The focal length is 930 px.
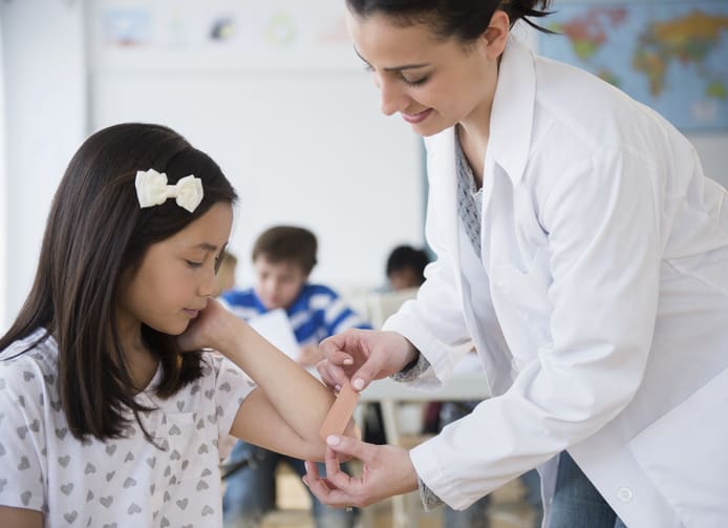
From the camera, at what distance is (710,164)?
18.5 feet

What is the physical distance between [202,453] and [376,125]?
4.17m

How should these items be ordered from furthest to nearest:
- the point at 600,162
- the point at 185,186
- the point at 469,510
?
the point at 469,510 > the point at 185,186 > the point at 600,162

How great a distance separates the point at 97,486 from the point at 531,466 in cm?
57

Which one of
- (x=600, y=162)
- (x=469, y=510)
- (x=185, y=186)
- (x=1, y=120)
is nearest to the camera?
(x=600, y=162)

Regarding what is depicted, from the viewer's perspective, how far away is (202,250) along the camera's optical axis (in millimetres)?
1304

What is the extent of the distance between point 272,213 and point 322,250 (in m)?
0.36

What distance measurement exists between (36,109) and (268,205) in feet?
4.73

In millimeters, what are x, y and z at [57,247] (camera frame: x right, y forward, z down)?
(-415, 1255, -23)

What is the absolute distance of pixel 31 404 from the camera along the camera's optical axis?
1.18m

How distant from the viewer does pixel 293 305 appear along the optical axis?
10.6 ft

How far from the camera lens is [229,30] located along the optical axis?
5449mm

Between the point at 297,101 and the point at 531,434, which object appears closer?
the point at 531,434

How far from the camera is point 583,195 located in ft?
3.54

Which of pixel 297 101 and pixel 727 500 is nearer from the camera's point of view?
pixel 727 500

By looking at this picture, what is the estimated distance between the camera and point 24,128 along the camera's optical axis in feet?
17.5

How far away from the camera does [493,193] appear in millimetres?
1231

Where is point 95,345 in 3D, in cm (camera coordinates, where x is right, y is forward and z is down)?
(-36, 124, 11)

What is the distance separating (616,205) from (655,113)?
24cm

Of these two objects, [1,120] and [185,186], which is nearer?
[185,186]

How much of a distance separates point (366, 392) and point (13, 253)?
3672mm

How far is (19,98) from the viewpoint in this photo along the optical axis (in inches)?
211

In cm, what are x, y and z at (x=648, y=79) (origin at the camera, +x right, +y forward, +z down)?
(172, 562, -112)
